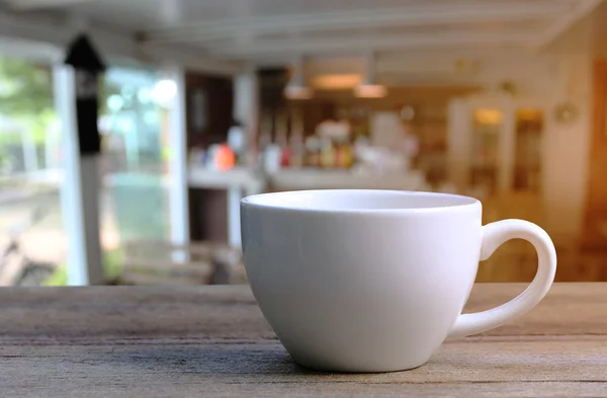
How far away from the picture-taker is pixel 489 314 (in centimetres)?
33

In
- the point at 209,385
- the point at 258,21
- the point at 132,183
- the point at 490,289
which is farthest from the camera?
the point at 132,183

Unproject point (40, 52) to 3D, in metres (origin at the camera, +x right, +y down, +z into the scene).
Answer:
(-1.36, -0.76, 2.87)

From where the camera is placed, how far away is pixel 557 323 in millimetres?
419

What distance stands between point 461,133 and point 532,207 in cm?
101

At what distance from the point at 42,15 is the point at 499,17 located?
2.37 metres

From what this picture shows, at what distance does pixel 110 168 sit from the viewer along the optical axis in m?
3.52

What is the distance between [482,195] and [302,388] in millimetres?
3586

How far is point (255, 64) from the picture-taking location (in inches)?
195

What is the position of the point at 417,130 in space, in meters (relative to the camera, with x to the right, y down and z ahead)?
(1.16, -0.70, 5.68)

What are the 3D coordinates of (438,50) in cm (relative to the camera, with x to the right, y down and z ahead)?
(103, -113, 424)

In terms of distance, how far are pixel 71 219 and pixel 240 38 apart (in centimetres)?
169

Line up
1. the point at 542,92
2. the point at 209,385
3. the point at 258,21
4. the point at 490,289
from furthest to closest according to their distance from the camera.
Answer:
the point at 542,92 > the point at 258,21 > the point at 490,289 > the point at 209,385

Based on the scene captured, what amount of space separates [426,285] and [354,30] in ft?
11.3

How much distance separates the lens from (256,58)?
4777 mm

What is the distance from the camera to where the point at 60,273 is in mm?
3162

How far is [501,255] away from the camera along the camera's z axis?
330cm

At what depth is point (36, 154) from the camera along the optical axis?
2.88 meters

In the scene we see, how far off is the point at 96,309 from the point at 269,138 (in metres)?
5.00

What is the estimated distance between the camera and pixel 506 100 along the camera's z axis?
457 cm

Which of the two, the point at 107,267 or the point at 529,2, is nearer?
the point at 529,2

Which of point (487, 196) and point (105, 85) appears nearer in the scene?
point (105, 85)

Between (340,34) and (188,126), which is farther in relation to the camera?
(188,126)
